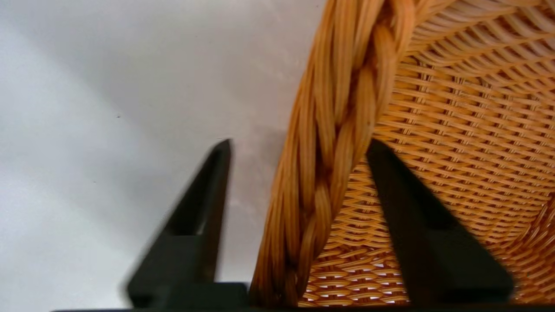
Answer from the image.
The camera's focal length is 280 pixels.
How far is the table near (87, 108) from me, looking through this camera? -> I'd say 105 mm.
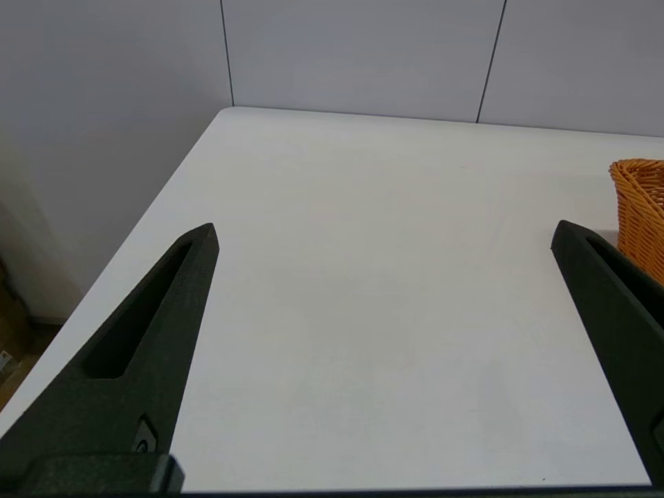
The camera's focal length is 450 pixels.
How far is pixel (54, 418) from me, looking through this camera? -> I'd say 68 mm.
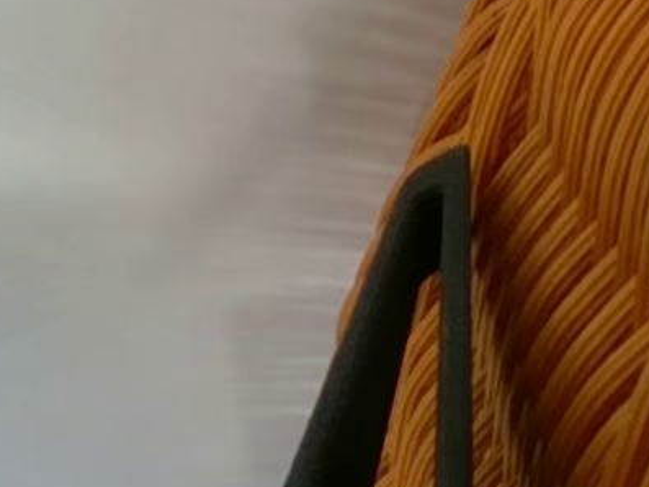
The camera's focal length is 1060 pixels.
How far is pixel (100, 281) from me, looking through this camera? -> I'd say 166 mm.
